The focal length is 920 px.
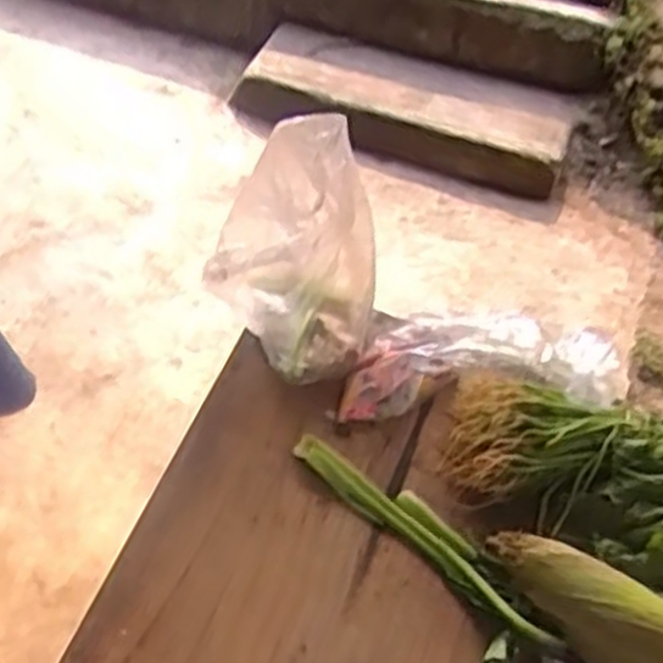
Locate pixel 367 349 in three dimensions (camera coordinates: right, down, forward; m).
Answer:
(0.032, 0.016, 0.831)

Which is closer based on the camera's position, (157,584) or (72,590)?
(157,584)

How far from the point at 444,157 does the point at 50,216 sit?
1.141m

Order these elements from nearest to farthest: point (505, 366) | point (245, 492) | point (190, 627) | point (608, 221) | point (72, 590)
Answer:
point (190, 627)
point (245, 492)
point (505, 366)
point (72, 590)
point (608, 221)

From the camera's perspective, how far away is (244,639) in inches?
25.71

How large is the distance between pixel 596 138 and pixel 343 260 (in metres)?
1.956

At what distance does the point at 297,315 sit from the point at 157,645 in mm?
318

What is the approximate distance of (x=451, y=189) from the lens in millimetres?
2536

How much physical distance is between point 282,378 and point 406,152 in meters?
2.051

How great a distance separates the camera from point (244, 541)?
70.7 centimetres

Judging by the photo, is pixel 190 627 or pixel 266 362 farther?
pixel 266 362

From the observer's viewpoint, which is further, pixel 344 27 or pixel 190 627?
pixel 344 27

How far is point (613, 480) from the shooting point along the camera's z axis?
2.506ft

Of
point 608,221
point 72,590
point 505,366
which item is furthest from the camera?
point 608,221

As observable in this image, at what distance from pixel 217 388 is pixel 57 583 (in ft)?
3.157

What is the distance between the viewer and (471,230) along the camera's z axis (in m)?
2.504

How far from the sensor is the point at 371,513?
742 mm

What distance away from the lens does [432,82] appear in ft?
8.581

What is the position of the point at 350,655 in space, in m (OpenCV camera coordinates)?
(0.014, 0.235, 0.666)

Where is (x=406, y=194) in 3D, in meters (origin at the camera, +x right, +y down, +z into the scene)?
(0.200, -0.369, 2.529)

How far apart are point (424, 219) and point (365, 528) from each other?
1899 mm

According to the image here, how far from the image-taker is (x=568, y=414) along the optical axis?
0.792 metres

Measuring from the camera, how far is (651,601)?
685 mm
